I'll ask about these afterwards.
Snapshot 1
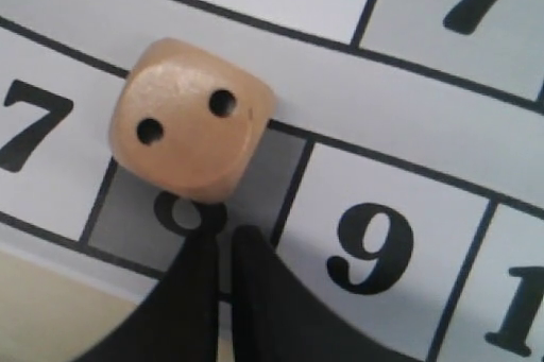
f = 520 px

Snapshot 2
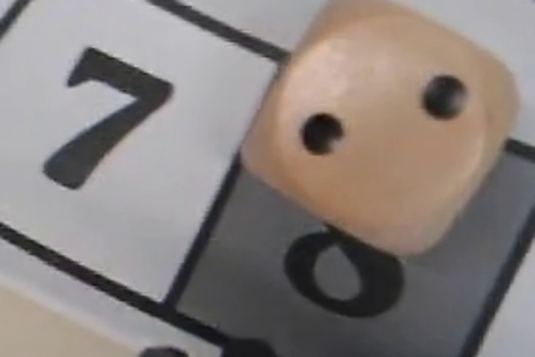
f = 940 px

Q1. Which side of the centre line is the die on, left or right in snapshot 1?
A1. Left

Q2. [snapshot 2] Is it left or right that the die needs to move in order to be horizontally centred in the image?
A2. Left

